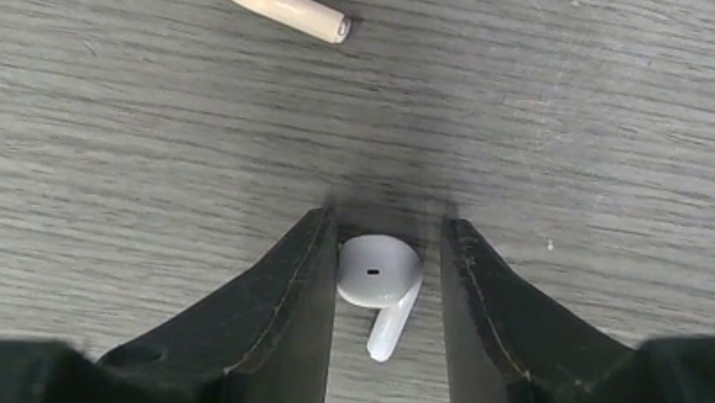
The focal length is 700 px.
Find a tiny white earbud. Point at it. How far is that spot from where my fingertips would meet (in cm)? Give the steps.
Where the fingertips would meet: at (385, 238), depth ≈ 14.9 cm
Tiny white earbud: at (382, 270), depth ≈ 14.7 cm
Forward = object depth - fingertip depth = 14.7 - 14.9 = -0.2 cm
Right of the fingertips ≈ -0.1 cm
Down from the fingertips ≈ 0.6 cm
Distance = √(forward² + right² + down²) = √((-0.2)² + (-0.1)² + 0.6²) = 0.6 cm
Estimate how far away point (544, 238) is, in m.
0.153
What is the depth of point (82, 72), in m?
0.139
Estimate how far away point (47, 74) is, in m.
0.139
